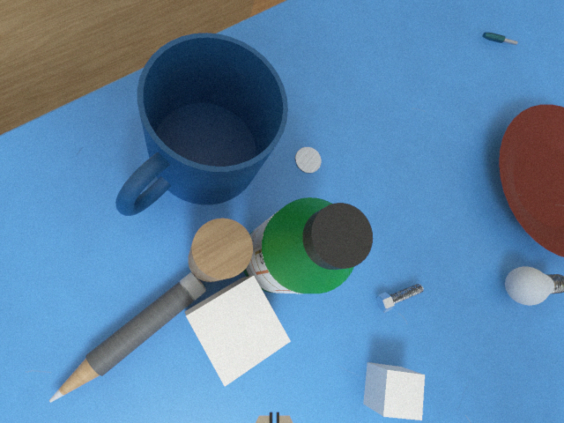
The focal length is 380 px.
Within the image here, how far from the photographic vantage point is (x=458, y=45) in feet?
1.264

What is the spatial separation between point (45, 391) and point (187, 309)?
9.7 centimetres

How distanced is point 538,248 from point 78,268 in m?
0.394

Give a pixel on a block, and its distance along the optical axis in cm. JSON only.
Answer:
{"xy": [237, 328], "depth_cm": 23.2}

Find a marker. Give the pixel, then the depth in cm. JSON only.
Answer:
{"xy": [133, 333], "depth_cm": 24.3}

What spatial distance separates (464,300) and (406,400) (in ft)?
0.357

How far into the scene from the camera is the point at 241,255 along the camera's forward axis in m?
0.207

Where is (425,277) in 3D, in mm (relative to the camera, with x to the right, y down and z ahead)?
(121, 56, 324)

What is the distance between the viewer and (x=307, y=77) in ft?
1.090

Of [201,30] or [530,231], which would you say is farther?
[201,30]

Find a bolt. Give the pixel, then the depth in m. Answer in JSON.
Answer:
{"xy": [397, 297], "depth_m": 0.304}

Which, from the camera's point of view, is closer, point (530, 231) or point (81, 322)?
point (81, 322)

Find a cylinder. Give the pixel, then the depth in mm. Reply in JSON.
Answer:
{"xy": [219, 250], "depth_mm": 204}

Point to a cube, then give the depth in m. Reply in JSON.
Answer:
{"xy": [394, 391], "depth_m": 0.267}

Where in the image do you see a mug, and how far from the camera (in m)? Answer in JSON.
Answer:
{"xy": [204, 121], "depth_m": 0.296}

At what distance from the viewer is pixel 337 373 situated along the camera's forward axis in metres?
0.289

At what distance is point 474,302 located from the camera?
0.332 meters

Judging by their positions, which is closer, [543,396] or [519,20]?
[543,396]

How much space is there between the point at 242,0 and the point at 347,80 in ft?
2.597

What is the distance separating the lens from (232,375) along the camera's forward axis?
226 millimetres

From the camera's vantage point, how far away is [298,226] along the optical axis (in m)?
0.189

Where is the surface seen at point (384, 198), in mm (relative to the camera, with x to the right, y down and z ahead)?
(88, -11, 329)

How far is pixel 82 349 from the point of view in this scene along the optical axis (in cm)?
24.9
